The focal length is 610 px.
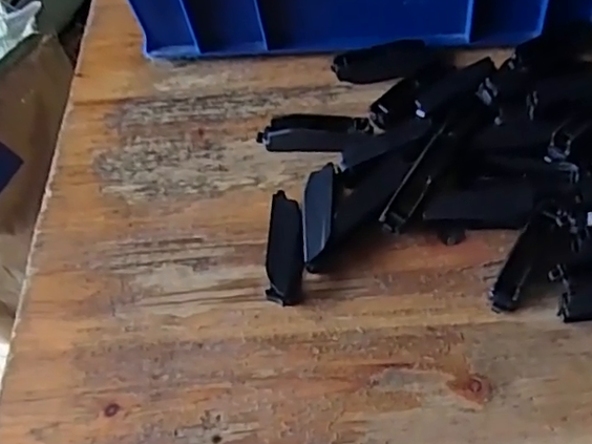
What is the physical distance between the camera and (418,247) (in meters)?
0.363

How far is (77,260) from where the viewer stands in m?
0.395

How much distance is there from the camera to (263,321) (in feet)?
1.151

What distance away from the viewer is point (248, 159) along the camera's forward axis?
42.4 cm

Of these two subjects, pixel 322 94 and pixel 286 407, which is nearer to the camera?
pixel 286 407

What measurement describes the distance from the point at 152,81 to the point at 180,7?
0.060 m

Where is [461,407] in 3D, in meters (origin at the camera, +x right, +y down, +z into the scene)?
(0.087, 0.097, 0.304)

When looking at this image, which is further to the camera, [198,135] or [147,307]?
[198,135]

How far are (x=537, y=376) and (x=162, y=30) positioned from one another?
1.146 feet

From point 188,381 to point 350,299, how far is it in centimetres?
10.1

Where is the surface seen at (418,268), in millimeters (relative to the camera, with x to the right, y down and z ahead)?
(73, 28, 354)

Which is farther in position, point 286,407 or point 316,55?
point 316,55

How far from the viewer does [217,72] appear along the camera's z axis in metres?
0.477

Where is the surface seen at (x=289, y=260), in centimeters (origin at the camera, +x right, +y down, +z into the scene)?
(-0.3, 2.3, 35.4)

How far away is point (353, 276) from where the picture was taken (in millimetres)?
359

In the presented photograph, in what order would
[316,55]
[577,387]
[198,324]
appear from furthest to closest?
[316,55] > [198,324] > [577,387]

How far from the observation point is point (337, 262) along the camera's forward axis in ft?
1.197

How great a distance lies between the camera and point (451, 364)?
316mm

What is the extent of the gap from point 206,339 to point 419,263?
13.1cm

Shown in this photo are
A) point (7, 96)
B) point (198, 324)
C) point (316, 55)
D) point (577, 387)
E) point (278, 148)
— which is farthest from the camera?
point (7, 96)

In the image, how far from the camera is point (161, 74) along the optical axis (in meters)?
0.486

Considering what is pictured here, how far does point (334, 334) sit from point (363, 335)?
0.017m

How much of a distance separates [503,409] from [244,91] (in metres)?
0.286
